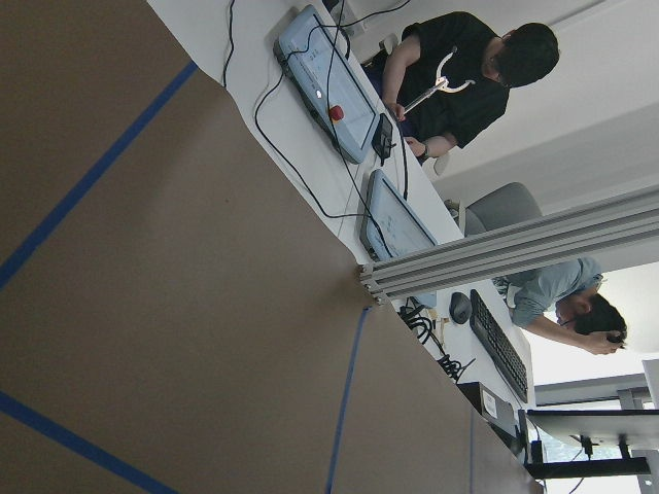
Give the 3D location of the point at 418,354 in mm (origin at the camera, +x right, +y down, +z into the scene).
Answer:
(153, 182, 830)

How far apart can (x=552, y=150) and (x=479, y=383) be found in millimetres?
1921

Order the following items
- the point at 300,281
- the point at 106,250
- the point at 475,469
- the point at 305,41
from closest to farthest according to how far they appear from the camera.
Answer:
the point at 106,250 < the point at 300,281 < the point at 475,469 < the point at 305,41

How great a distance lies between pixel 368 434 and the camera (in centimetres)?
64.4

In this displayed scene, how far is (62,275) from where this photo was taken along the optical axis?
368mm

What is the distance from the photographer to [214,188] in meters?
0.529

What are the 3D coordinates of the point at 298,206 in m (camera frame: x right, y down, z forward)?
(-0.043, -0.059, 0.649)

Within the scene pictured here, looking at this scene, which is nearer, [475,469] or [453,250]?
[453,250]

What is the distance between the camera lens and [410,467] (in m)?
0.710

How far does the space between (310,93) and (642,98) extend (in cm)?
213.8

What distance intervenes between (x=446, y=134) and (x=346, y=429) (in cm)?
162.0

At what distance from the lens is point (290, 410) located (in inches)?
21.06

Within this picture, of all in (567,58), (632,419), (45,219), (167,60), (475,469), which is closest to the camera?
(45,219)

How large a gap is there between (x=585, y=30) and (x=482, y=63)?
0.758 m

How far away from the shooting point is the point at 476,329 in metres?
1.385

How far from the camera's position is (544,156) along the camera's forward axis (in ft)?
8.724

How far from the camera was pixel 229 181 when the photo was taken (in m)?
0.551

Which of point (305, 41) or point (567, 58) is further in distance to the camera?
point (567, 58)

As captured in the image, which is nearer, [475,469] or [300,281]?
[300,281]

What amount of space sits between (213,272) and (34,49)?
248 millimetres

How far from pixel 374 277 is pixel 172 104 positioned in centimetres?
36.4

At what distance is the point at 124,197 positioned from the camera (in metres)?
0.431

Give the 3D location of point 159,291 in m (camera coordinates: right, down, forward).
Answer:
(-0.155, 0.038, 0.436)
